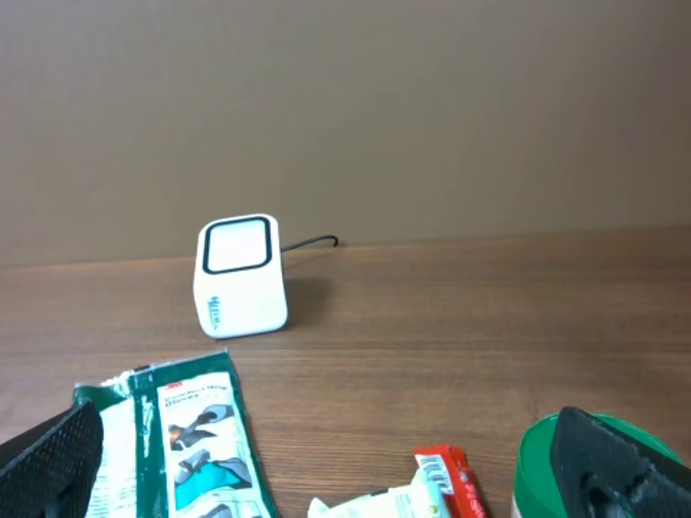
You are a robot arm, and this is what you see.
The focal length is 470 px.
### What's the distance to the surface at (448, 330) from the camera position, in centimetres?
Somewhere near 44.2 centimetres.

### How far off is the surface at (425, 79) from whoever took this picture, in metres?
It's about 0.541 metres away.

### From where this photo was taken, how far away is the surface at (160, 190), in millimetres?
638 millimetres or so.

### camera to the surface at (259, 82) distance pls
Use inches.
The depth is 22.0 inches.

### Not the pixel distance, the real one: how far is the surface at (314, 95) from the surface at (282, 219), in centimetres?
Roughly 17.1 centimetres.

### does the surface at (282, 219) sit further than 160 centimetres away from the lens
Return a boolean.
false

